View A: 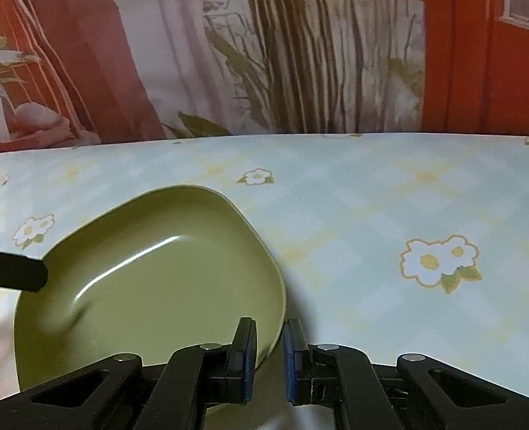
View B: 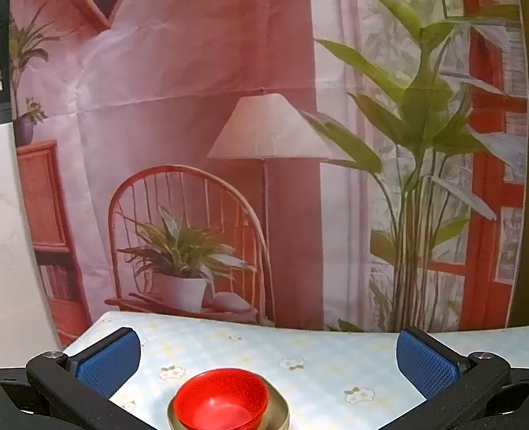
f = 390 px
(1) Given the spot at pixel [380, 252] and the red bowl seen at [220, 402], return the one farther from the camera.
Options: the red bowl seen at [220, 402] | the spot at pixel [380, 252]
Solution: the spot at pixel [380, 252]
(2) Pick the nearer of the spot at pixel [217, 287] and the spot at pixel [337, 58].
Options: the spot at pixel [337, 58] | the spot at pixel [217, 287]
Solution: the spot at pixel [337, 58]
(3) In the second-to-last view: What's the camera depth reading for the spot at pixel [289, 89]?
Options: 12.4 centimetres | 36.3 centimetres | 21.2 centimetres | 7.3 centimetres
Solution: 36.3 centimetres
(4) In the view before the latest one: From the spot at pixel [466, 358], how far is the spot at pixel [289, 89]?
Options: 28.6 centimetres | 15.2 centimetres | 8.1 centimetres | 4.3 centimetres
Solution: 28.6 centimetres
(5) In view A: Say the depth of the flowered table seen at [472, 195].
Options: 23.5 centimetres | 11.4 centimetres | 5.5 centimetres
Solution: 23.5 centimetres
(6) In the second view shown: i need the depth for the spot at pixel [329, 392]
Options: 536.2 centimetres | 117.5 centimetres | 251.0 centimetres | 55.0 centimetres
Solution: 55.0 centimetres
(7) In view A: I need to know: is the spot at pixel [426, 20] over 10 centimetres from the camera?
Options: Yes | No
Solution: Yes
